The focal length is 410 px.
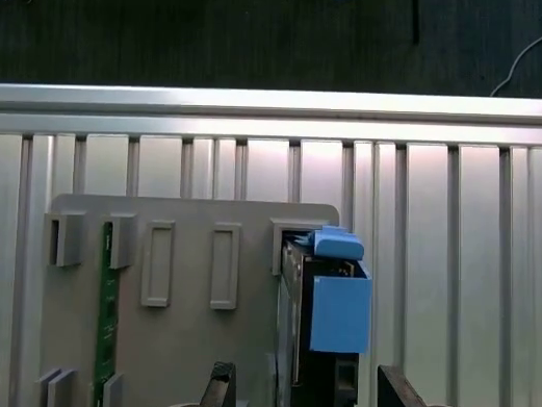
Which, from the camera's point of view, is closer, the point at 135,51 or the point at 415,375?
the point at 415,375

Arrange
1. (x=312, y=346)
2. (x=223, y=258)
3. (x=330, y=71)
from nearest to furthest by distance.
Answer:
(x=312, y=346)
(x=223, y=258)
(x=330, y=71)

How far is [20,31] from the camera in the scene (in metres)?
1.164

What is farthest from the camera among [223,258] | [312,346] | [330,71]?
[330,71]

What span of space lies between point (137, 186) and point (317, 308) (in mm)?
204

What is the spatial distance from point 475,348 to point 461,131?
0.161 meters

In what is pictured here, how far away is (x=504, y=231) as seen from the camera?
303 mm

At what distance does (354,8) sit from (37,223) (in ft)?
3.617

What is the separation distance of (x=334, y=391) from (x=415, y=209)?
0.189 metres

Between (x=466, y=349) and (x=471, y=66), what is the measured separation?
3.512 ft

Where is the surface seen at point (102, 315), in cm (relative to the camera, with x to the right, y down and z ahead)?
(-10.9, 7.3, 26.9)

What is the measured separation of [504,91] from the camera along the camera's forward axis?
3.744 ft

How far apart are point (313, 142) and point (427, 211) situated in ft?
0.325

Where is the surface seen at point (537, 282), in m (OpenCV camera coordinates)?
(0.199, 0.059, 0.300)

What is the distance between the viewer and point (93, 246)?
0.289m

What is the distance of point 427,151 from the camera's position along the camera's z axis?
305 mm

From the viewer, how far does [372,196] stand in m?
0.304

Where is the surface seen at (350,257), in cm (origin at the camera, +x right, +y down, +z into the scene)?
(2.7, 1.9, 14.0)

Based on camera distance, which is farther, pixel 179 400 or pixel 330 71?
pixel 330 71

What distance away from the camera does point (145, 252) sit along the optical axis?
28.4 cm

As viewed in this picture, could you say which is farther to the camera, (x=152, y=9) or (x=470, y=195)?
(x=152, y=9)

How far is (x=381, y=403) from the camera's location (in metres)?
0.128

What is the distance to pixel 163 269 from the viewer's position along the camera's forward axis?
285mm
